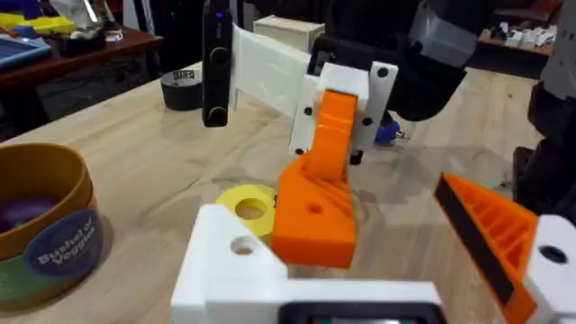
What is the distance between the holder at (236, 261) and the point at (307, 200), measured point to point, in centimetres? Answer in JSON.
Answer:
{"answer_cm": 4.8}
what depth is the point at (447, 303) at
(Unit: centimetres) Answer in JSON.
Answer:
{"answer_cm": 31.1}
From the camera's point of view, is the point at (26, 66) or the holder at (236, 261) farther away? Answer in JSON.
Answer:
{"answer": "point at (26, 66)"}
